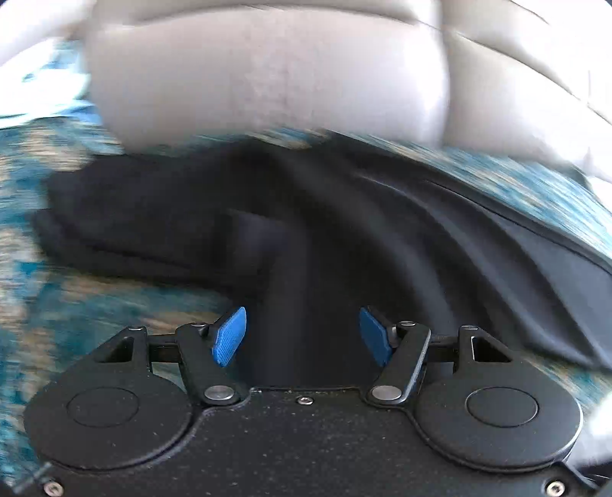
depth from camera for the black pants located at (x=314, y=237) 252 millimetres
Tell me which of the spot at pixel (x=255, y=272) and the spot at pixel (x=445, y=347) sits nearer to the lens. the spot at pixel (x=445, y=347)
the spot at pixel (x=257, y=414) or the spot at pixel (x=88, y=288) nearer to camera the spot at pixel (x=257, y=414)
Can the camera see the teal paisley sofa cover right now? yes
